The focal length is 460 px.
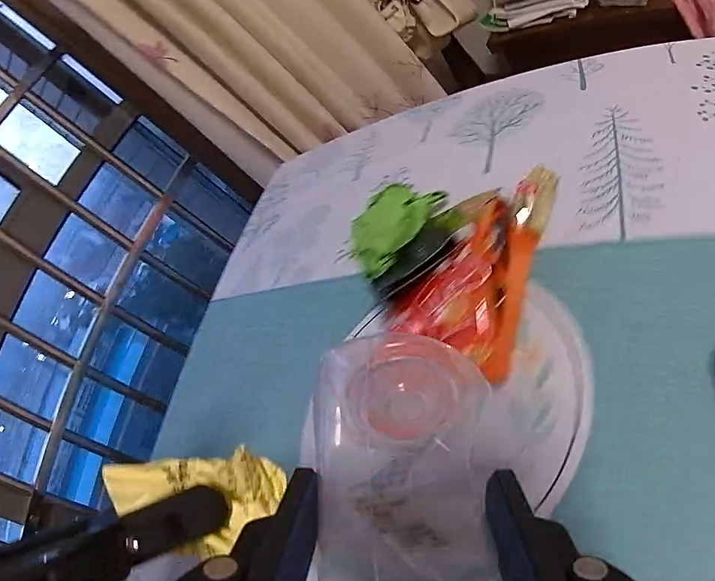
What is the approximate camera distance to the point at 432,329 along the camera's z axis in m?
0.279

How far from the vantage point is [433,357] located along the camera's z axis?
0.379 ft

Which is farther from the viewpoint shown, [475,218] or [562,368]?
[475,218]

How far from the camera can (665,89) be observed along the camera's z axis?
0.939ft

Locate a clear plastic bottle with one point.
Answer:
(402,505)

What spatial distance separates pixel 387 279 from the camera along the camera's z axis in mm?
341

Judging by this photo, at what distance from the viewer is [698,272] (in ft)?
0.664

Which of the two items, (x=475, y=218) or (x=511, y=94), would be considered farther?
(x=511, y=94)

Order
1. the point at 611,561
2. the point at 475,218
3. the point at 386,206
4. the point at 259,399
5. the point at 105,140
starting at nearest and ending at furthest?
the point at 611,561, the point at 475,218, the point at 386,206, the point at 259,399, the point at 105,140

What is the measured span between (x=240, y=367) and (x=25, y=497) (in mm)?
524

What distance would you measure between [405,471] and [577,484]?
0.463 feet

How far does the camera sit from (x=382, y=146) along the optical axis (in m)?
0.493

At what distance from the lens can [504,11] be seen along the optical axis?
2.839ft

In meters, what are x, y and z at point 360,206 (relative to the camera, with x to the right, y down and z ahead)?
(0.002, -0.083, 0.450)

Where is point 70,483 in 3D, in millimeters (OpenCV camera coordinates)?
(-500, 302, 624)

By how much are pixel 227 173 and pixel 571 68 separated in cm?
68.9

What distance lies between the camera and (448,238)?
305mm

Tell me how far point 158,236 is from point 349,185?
49.1 centimetres
